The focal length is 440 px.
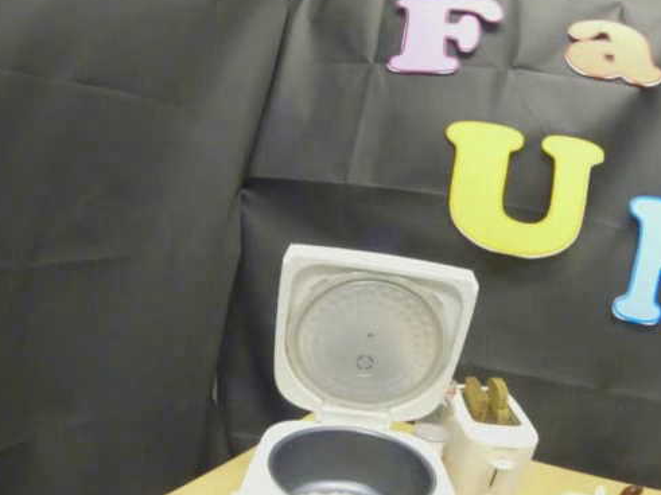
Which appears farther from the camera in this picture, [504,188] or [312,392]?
[504,188]

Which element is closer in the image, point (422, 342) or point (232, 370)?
point (422, 342)

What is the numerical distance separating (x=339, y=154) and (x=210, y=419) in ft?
2.899

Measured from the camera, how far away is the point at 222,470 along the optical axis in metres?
0.635

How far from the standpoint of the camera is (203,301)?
1.054 metres

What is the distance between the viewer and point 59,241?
726mm

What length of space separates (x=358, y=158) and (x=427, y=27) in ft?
1.600

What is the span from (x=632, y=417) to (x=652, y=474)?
0.628 ft

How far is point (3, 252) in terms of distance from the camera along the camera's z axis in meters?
0.621

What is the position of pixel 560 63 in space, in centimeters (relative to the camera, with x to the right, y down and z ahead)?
(54.7, -55.2, 86.8)

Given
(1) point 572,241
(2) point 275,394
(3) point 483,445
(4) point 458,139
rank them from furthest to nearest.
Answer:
(2) point 275,394 > (4) point 458,139 > (1) point 572,241 > (3) point 483,445

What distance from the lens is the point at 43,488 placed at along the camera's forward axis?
0.644m

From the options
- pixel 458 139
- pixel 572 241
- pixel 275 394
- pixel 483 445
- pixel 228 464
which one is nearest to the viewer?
pixel 483 445

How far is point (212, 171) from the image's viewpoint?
106.0 cm

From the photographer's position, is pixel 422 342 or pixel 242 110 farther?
pixel 242 110

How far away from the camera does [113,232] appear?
2.738 feet

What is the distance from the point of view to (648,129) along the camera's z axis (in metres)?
0.758

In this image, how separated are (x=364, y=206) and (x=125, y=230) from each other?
21.78 inches

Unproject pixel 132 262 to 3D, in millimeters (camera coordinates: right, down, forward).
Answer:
(-434, 22, 880)

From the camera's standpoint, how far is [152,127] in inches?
35.08

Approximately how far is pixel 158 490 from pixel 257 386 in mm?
441

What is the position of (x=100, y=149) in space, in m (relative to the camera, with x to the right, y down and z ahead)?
(-0.466, -0.252, 0.783)

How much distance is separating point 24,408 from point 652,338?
4.405 ft
